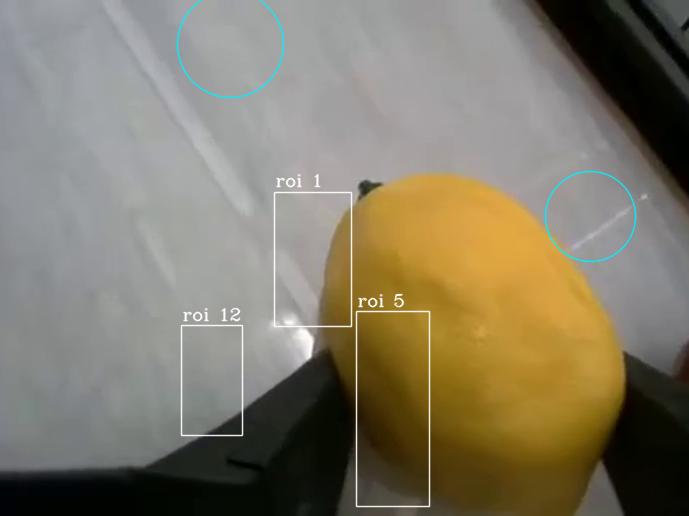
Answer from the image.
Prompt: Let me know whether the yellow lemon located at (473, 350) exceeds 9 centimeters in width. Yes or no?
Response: no

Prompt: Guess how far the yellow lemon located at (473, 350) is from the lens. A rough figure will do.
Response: 8 centimeters

